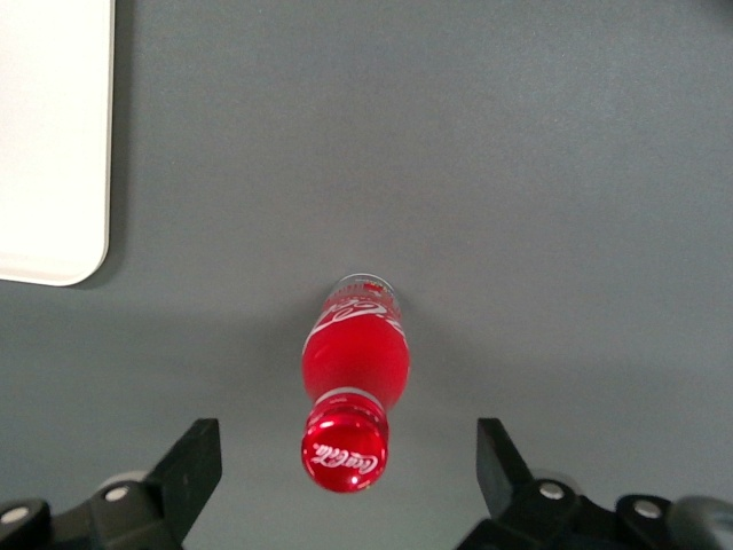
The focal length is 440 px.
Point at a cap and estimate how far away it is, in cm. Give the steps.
Position in the image: (347, 430)
Endpoints: (344, 392), (344, 492)
Span in pixels = 492 - 392 = 100 px
Real span ≈ 3.2 cm
Depth = focal length * real span / span in pixels = 440 * 3.2 / 100 = 14.1 cm
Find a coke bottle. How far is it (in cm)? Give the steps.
Position in the image: (355, 350)
Endpoints: (303, 382), (404, 383)
Span in pixels = sqrt((404 - 303)^2 + (383 - 382)^2) = 101 px
Real span ≈ 4.4 cm
Depth = focal length * real span / span in pixels = 440 * 4.4 / 101 = 19.2 cm
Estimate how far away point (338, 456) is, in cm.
14.1
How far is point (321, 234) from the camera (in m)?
0.310
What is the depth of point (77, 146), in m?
0.295
